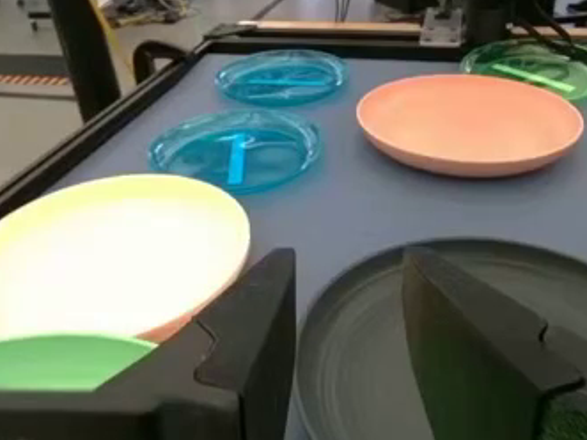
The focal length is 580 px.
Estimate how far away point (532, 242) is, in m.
0.39
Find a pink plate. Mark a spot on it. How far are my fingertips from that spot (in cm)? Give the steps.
Where the fingertips would meet: pixel (350, 283), depth: about 11.0 cm
Pink plate: pixel (463, 125), depth: about 54.1 cm
Forward = object depth - fingertip depth = 54.1 - 11.0 = 43.1 cm
Right of the fingertips: about 14.7 cm
Down from the fingertips: about -7.4 cm
Straight-line distance = sqrt(forward^2 + right^2 + down^2) = sqrt(43.1^2 + 14.7^2 + (-7.4)^2) = 46.1 cm
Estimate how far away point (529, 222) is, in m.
0.41
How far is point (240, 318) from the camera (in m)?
0.07
